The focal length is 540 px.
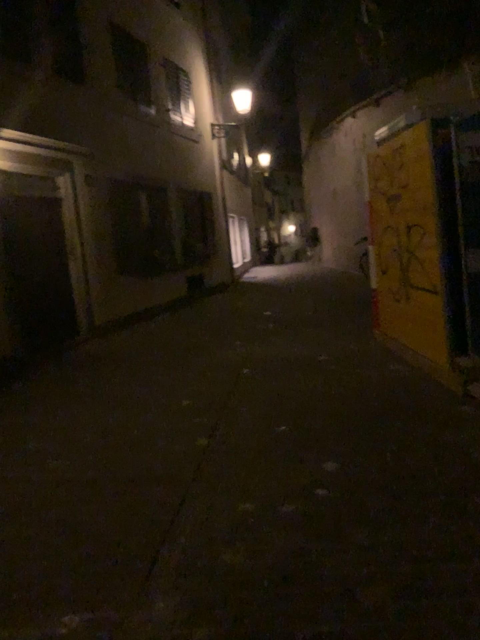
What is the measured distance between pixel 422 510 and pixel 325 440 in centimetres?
112

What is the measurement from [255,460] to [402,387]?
172 centimetres

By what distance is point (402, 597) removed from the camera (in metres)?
2.11

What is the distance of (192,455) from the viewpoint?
3.78 metres

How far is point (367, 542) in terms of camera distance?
8.20 ft

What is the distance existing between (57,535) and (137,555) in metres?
0.53

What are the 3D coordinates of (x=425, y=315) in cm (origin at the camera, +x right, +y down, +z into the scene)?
(170, 2, 491)

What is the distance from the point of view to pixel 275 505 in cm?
295

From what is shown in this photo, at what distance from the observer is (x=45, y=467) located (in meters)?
3.74

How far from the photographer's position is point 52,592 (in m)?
2.41

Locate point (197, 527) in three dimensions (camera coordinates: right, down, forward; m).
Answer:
(-0.22, 1.13, 2.82)

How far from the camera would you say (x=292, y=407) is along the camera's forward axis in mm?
4562

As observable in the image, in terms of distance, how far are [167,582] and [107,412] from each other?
8.50 feet

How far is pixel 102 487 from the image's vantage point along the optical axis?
11.1 ft

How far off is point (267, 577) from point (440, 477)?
122cm

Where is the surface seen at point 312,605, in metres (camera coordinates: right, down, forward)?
(0.29, 1.15, 2.13)

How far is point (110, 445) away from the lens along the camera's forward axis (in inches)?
160
